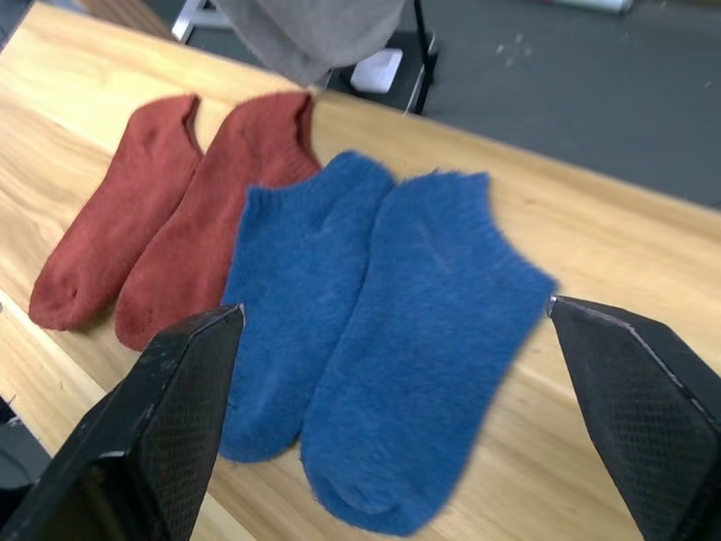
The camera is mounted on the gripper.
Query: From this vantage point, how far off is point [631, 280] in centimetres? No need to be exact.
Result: About 19 cm
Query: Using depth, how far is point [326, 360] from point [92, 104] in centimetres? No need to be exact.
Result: About 33 cm
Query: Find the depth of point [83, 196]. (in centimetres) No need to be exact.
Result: About 35 cm
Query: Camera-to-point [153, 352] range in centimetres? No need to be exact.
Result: About 7 cm
